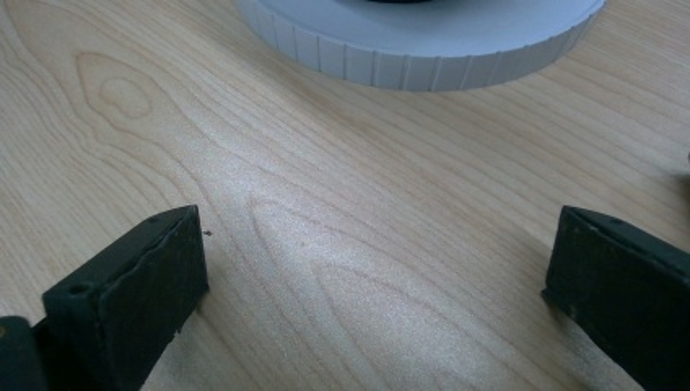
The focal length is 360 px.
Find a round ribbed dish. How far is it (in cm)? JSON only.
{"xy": [440, 44], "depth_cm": 11.7}
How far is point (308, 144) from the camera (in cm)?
11.6
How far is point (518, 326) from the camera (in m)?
0.090
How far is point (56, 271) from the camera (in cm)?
9.7
